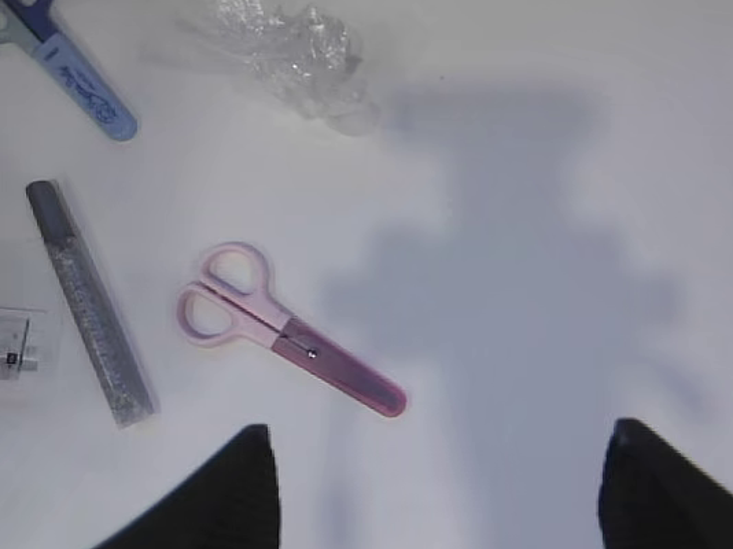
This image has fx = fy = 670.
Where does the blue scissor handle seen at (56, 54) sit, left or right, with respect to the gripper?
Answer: left
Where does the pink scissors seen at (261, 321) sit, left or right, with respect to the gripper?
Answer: left
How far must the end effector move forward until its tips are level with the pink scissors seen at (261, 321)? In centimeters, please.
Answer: 19.6 cm
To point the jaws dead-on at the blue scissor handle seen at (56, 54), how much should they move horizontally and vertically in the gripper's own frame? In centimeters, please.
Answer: left by 18.9 cm; up by 4.4 cm
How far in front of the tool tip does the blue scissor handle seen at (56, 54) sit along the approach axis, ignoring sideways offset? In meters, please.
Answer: 0.275 m
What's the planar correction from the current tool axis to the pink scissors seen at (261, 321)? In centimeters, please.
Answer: left by 8.1 cm; down by 7.2 cm
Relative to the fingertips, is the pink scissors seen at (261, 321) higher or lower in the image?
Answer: higher
